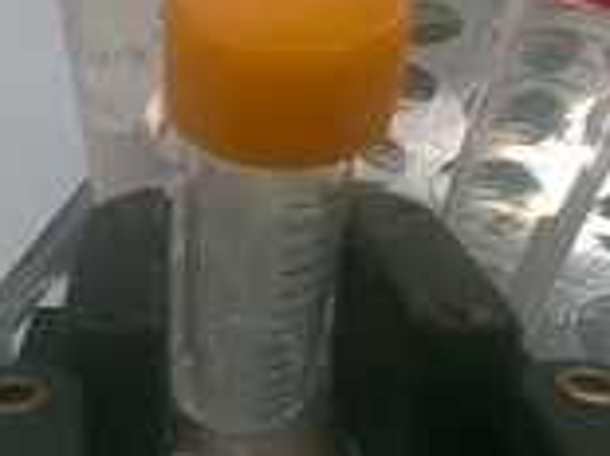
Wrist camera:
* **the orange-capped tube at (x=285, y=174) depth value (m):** 0.071
